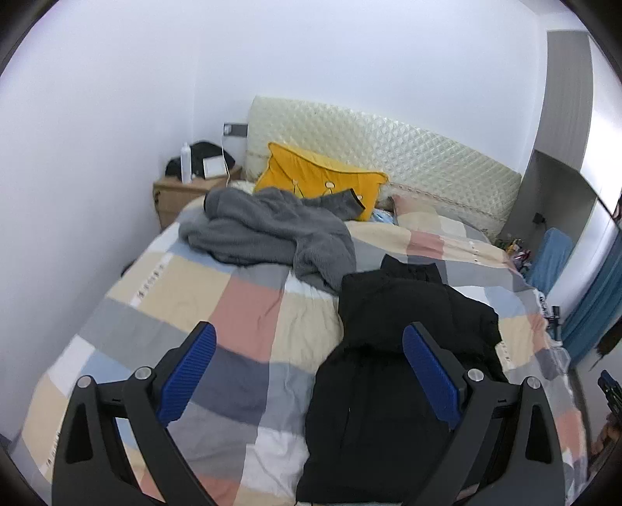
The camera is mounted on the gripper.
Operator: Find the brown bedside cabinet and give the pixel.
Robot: 175,194
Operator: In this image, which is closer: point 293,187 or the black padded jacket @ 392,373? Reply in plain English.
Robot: The black padded jacket @ 392,373 is the nearer one.
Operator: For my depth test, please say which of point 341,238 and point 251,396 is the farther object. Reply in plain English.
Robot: I think point 341,238.
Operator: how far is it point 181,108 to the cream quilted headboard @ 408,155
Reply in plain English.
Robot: The distance is about 137.1 centimetres.
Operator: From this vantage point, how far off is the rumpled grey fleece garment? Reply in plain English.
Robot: Depth: 76.4 centimetres.
